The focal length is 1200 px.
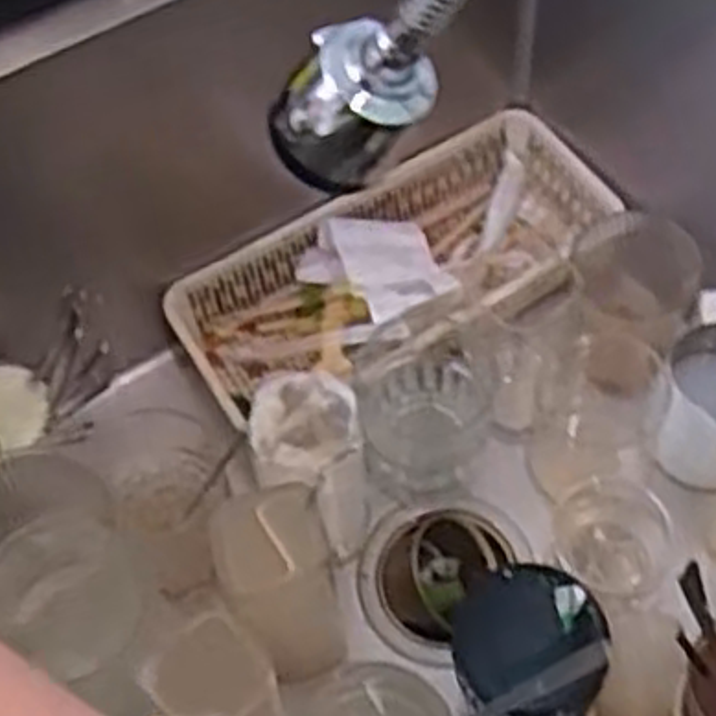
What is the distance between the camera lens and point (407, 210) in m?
0.863

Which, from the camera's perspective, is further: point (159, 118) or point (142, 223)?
point (142, 223)

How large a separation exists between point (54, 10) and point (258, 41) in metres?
0.142

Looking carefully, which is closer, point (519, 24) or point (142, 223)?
point (519, 24)

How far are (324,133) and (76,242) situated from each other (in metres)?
0.485

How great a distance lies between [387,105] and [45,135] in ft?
1.309

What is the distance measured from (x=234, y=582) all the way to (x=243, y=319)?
0.859 feet

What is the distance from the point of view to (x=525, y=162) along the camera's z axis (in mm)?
864

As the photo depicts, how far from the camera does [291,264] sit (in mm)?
831

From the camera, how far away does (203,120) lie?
791 millimetres

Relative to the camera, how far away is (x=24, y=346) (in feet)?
2.412

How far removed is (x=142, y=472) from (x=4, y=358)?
10.9cm

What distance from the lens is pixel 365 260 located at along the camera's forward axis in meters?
0.807

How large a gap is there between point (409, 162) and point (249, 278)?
0.139 m

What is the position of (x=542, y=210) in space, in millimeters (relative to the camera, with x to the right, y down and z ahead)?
(135, -109, 870)

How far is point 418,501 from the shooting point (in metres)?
0.779

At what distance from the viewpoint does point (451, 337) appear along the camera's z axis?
2.539ft

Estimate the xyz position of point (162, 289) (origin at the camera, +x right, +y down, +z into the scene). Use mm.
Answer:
(-130, -46, 801)

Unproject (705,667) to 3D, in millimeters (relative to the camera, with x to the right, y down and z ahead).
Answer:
(174, 153, 615)

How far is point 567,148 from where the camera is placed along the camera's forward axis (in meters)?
0.868
